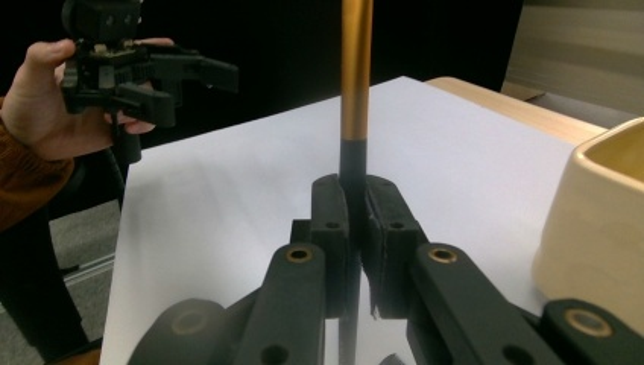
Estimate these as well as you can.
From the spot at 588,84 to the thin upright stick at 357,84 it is 160cm.
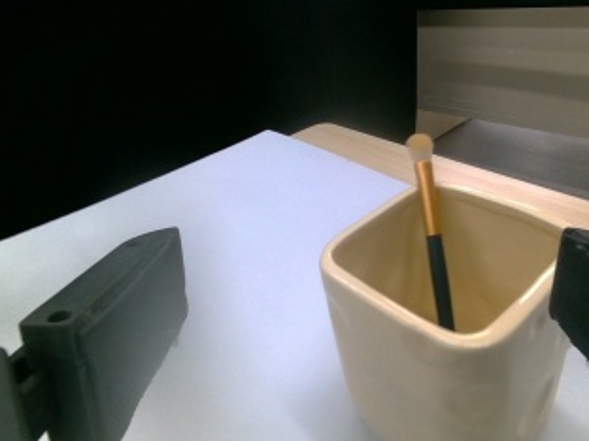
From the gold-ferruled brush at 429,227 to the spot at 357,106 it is 101cm.
